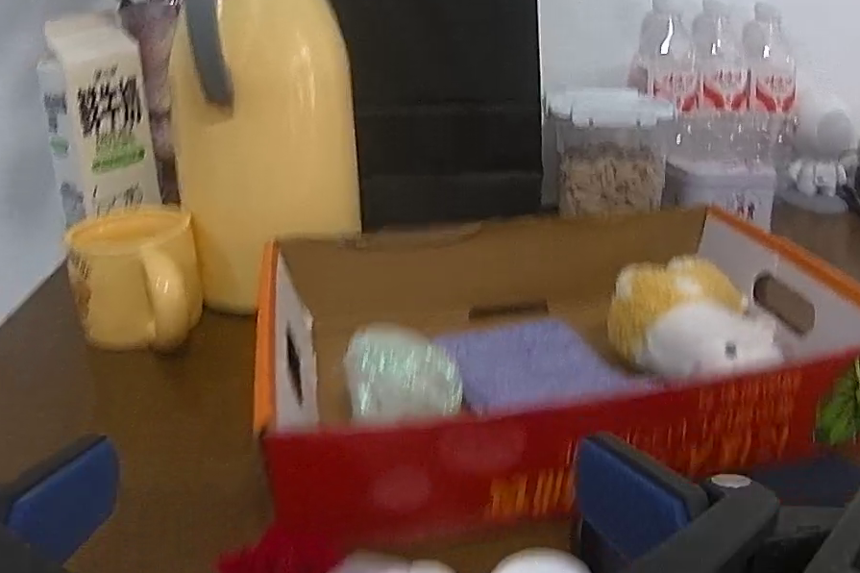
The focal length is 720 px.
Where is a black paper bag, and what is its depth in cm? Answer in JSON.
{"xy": [439, 44], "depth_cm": 60.7}
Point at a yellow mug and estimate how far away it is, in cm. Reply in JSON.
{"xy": [135, 288], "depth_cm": 47.1}
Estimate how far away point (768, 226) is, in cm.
63.0
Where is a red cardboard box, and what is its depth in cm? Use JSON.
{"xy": [544, 467], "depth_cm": 27.6}
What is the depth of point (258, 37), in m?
0.473
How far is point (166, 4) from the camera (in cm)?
57.8
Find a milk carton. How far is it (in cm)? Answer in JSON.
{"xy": [100, 118], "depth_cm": 56.7}
